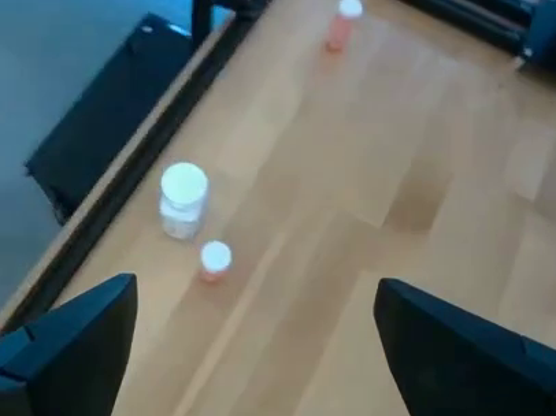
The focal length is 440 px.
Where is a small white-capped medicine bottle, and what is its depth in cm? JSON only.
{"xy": [181, 201], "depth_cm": 37.2}
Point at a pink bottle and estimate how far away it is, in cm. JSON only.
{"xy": [348, 4], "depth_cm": 48.9}
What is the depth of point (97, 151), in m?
0.856
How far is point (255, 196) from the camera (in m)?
0.470
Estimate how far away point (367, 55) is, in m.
0.545
